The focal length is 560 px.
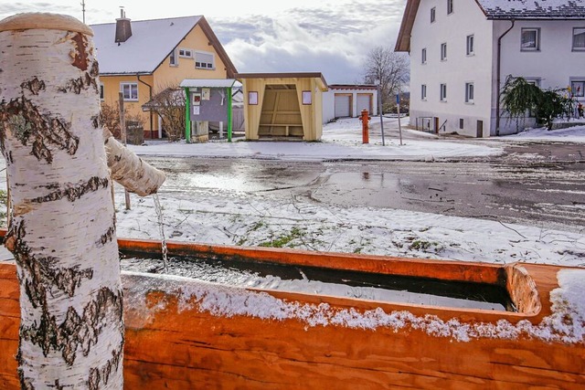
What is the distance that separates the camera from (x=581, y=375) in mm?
2145

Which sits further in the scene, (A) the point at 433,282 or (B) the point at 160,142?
(B) the point at 160,142

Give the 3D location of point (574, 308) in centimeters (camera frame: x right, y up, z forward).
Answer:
(116, -47, 230)

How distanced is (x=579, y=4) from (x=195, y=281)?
89.2ft

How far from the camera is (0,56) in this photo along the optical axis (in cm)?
130

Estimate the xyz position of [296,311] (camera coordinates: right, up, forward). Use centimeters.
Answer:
(2, -52, 248)

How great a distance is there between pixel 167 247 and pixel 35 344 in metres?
3.19

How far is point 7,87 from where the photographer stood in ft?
4.26

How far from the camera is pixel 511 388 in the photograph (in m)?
2.18

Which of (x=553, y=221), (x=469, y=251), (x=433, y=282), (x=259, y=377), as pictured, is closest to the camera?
(x=259, y=377)

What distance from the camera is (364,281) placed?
3676 millimetres

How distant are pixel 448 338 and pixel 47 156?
5.58 feet

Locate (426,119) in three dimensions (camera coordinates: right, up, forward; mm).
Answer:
(8002, 4534, 33344)

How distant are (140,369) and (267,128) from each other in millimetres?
20332

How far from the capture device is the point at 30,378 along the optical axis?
1348mm

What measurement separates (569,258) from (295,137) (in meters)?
16.7

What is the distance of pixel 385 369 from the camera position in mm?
2312

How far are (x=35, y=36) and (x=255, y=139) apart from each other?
2040cm

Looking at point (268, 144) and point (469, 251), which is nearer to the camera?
point (469, 251)

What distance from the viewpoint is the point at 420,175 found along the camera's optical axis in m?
12.1

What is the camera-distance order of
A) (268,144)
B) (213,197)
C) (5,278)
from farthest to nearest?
(268,144) > (213,197) > (5,278)

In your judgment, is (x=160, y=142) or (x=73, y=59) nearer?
(x=73, y=59)

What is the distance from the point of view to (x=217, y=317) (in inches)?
101
